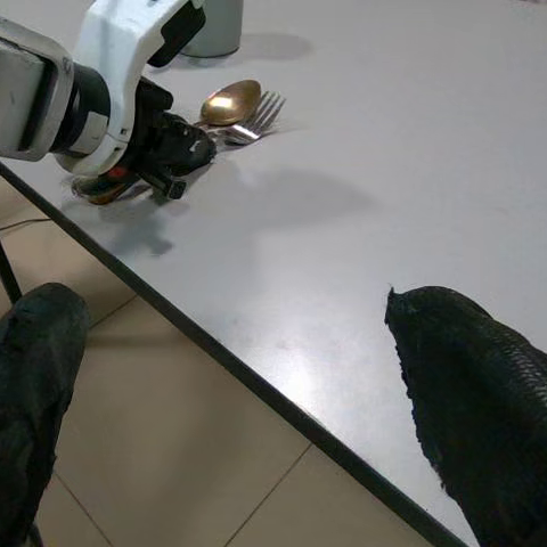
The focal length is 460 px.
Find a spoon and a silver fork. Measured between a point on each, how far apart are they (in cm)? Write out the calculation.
Spoon: pixel (231, 103), depth ≈ 38.1 cm
Silver fork: pixel (246, 131), depth ≈ 37.2 cm
Offset across the image ≈ 2.9 cm
Depth offset = 38.1 − 37.2 = 0.9 cm
Total distance = √(offset across the image² + depth offset²) = √(2.9² + 0.9²) = 3.0 cm
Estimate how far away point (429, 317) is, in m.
0.08
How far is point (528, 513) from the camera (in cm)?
6.0
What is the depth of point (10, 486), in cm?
6.6
